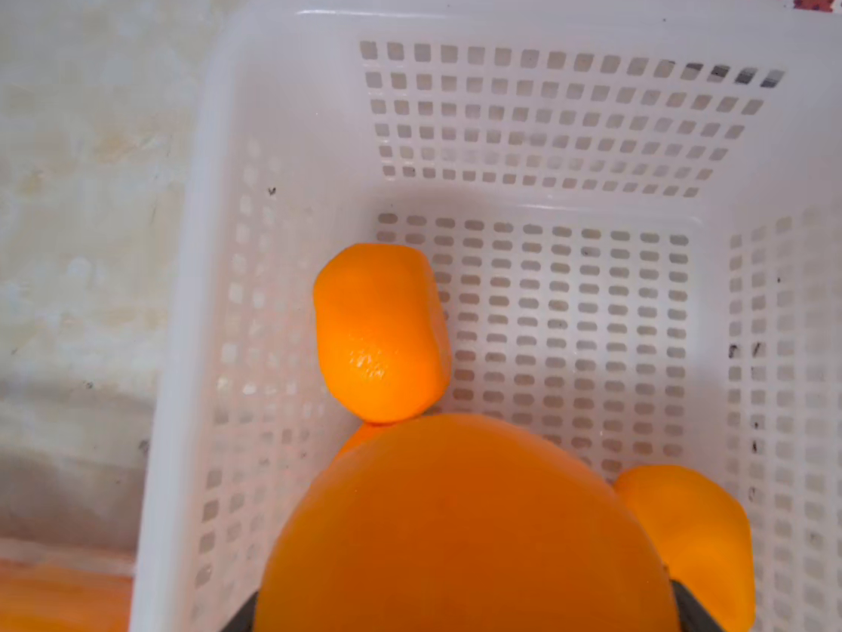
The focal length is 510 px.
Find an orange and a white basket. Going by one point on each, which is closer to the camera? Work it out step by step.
Orange: at (382, 335), depth ≈ 20.8 cm
White basket: at (664, 171), depth ≈ 25.8 cm
Comparison: 20.8 < 25.8
Answer: orange
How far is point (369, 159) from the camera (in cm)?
26.0
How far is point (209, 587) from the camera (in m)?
0.184
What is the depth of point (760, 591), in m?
0.229
